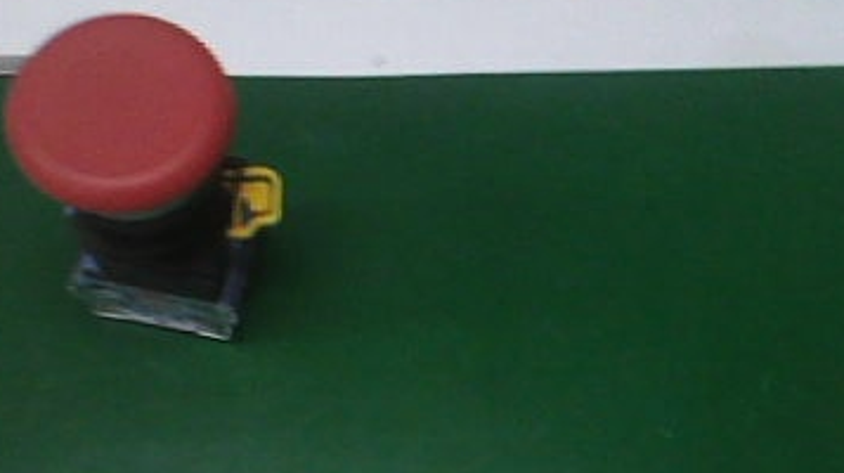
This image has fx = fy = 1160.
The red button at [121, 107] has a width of 4.0 cm.
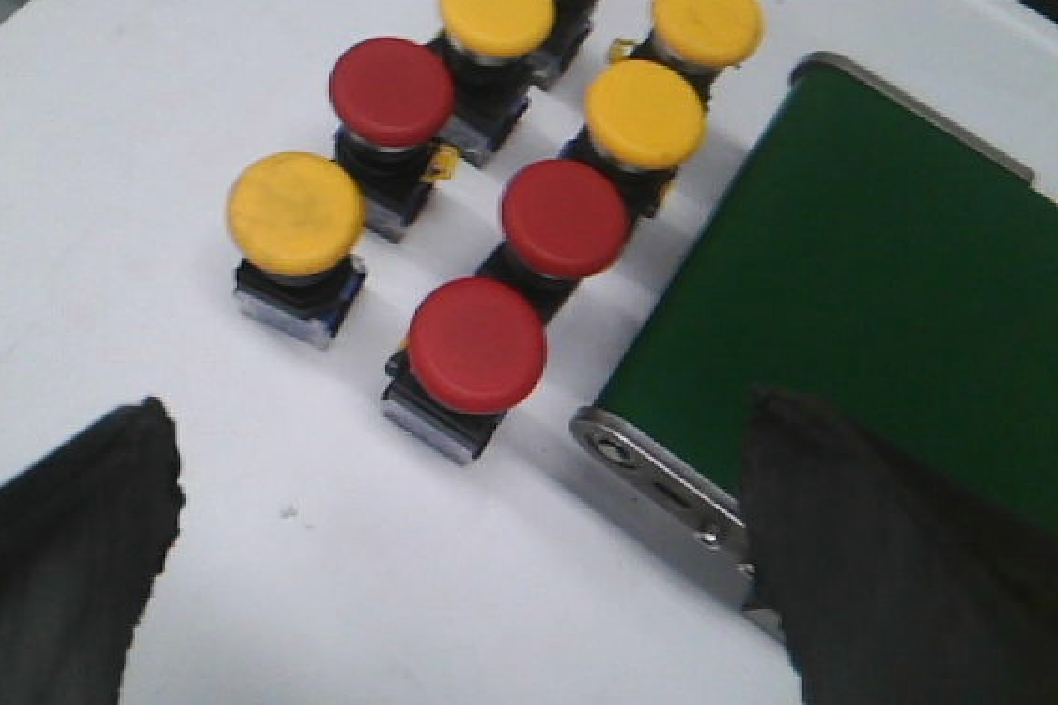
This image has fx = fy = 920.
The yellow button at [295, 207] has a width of 3.7 cm.
